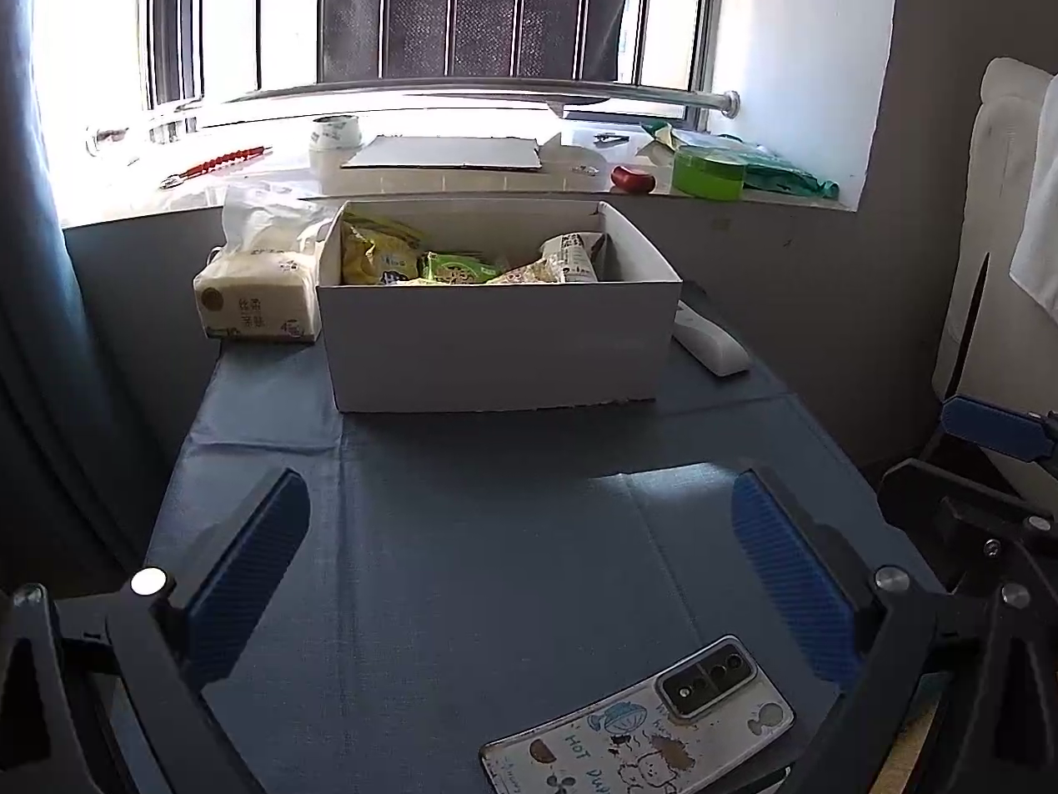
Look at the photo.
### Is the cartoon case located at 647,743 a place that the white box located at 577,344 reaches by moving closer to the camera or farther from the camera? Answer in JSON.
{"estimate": "closer"}

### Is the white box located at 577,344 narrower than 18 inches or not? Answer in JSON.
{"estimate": true}

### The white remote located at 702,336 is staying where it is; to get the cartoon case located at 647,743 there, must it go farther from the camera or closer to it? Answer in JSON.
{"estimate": "farther"}

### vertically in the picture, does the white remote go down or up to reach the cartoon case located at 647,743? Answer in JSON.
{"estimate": "down"}

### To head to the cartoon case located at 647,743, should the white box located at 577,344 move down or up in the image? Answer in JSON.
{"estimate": "down"}

